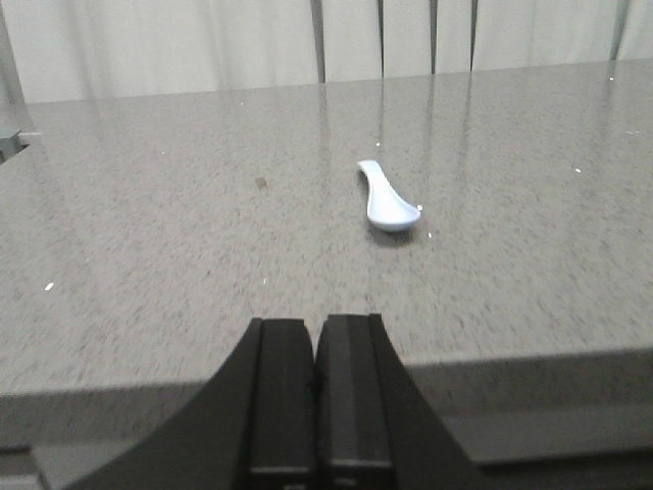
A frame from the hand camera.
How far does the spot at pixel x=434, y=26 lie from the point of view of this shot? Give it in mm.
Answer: roughly 788 mm
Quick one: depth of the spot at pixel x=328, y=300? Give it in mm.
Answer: roughly 299 mm
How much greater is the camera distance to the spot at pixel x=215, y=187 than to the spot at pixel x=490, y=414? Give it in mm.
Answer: roughly 200 mm
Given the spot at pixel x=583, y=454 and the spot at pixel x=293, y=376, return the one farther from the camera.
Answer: the spot at pixel x=583, y=454
